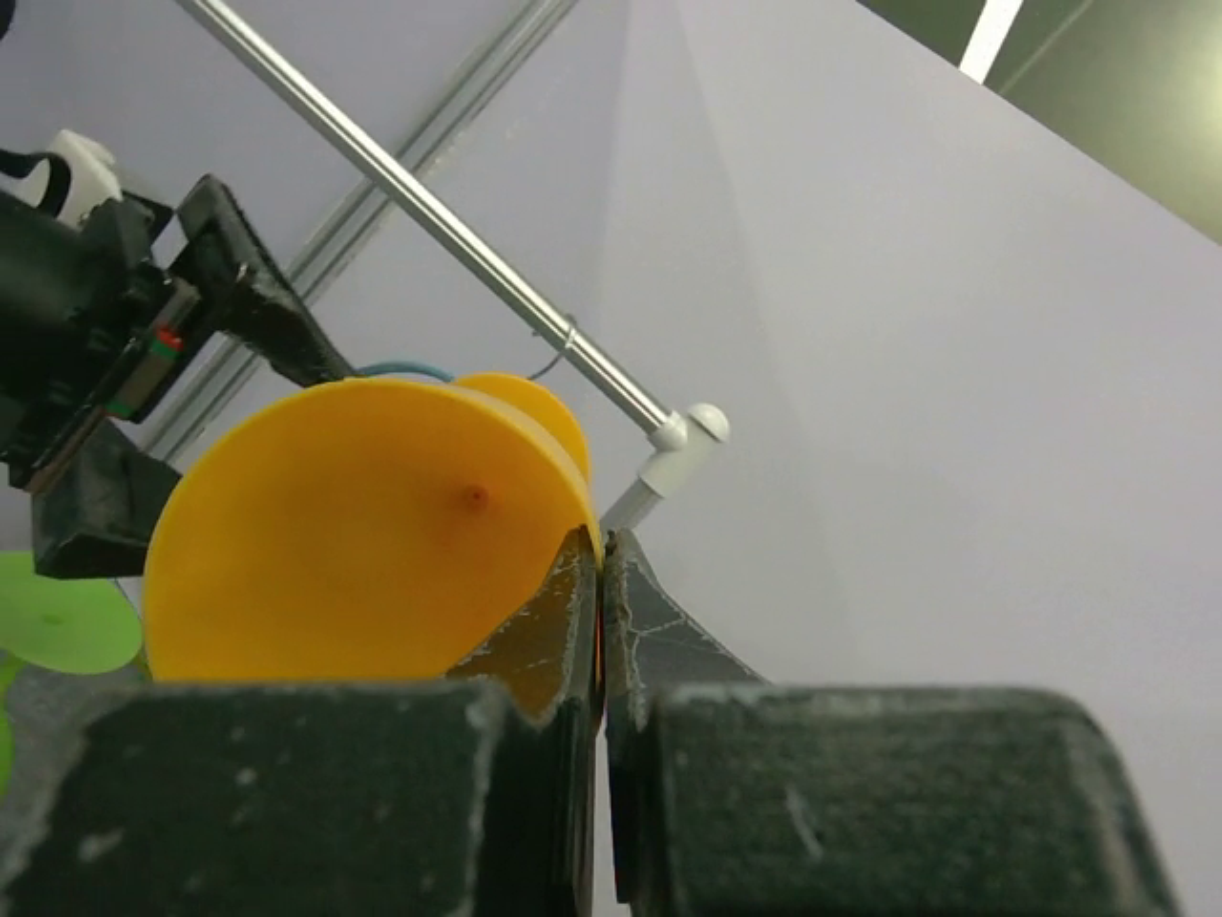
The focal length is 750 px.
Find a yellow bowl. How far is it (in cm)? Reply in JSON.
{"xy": [375, 520], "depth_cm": 15.3}
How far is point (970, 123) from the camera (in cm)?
64.2
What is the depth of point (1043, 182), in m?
0.619
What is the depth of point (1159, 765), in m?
0.563
